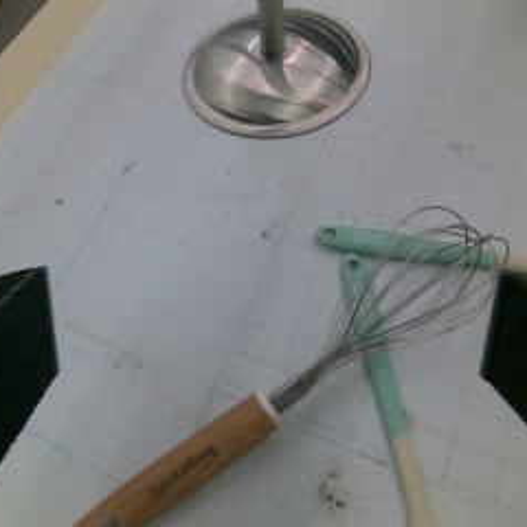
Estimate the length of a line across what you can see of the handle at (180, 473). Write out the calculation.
True size: about 2.2 cm
Edge pixels: (165, 452), (192, 490)
Size in pixels = sqrt((192 - 165)^2 + (490 - 452)^2) = 47 px
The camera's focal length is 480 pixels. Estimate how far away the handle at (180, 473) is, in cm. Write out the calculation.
Depth = focal length * true size / size in pixels = 480 * 2.2 / 47 = 22.5 cm
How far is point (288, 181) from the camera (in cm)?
33.1
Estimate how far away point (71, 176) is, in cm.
36.0
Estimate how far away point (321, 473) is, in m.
0.244
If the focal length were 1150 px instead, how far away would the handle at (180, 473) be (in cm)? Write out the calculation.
Depth = focal length * true size / size in pixels = 1150 * 2.2 / 47 = 53.8 cm
